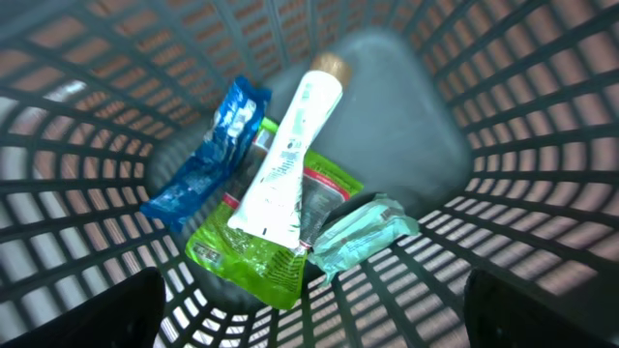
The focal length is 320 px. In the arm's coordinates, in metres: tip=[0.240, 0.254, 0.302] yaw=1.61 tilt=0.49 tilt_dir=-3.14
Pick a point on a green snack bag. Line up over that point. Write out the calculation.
Green snack bag: at (248, 260)
Where the gripper would land: (305, 213)
Gap right in the picture ≈ -0.062 m
Gap up in the picture ≈ -0.053 m
Picture right, in the arm's axes = (cos(yaw), sin(yaw)) = (cos(1.61), sin(1.61)) = (-0.039, 0.999)
Picture up, in the arm's axes = (-sin(yaw), cos(yaw)) = (-0.999, -0.039)
Move = gap right · picture right + gap up · picture up = -0.062 · (-0.039, 0.999) + (-0.053) · (-0.999, -0.039) = (0.055, -0.060) m
New position = tip + move = (0.240, 0.254) + (0.055, -0.060) = (0.295, 0.194) m
Distance to move = √(0.055² + (-0.060)²) = 0.081 m
Lined up to begin with (within 0.02 m)? 0.081 ≥ 0.02, so no
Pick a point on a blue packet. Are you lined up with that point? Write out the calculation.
Blue packet: at (209, 165)
Where the gripper would land: (305, 213)
Gap right in the picture ≈ -0.111 m
Gap up in the picture ≈ 0.051 m
Picture right, in the arm's axes = (cos(yaw), sin(yaw)) = (cos(1.61), sin(1.61)) = (-0.039, 0.999)
Picture up, in the arm's axes = (-sin(yaw), cos(yaw)) = (-0.999, -0.039)
Move = gap right · picture right + gap up · picture up = -0.111 · (-0.039, 0.999) + 0.051 · (-0.999, -0.039) = (-0.047, -0.113) m
New position = tip + move = (0.240, 0.254) + (-0.047, -0.113) = (0.193, 0.141) m
Distance to move = √((-0.047)² + (-0.113)²) = 0.122 m
Lined up (within 0.02 m)? 0.122 ≥ 0.02, so no
